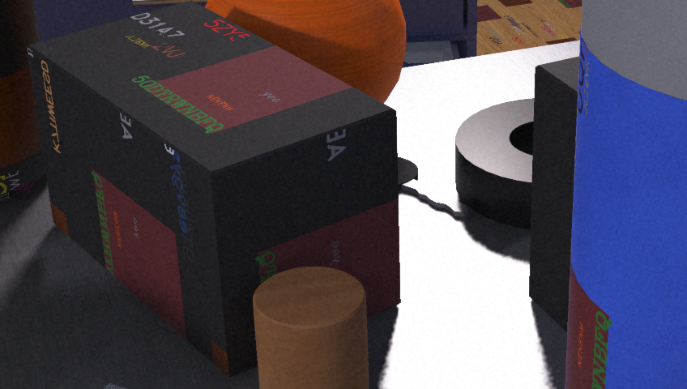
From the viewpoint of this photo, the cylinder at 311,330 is 41 centimeters away.
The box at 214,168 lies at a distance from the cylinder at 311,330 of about 5 centimeters.
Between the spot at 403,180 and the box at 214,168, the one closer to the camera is the box at 214,168.
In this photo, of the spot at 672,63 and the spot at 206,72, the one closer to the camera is the spot at 672,63.
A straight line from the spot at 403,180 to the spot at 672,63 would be 29 centimeters long.
